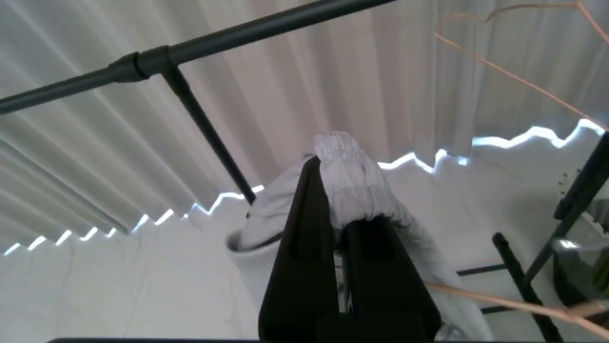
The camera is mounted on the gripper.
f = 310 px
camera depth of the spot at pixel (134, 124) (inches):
51.4
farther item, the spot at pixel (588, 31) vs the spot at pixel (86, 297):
spot at pixel (86, 297)
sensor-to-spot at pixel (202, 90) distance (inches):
46.4
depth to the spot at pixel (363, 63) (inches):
45.9
